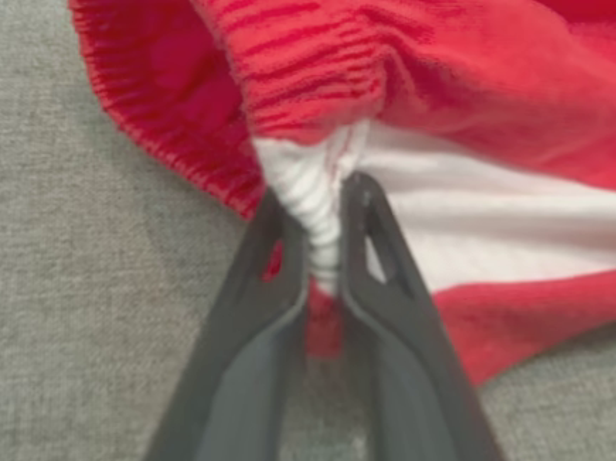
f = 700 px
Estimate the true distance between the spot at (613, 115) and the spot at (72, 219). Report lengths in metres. 0.102 metres
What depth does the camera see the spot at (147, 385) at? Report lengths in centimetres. 11.6 centimetres
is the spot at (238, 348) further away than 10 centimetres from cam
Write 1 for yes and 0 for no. 0
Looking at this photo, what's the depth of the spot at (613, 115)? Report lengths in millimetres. 119 millimetres
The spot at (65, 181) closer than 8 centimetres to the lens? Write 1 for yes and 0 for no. 0
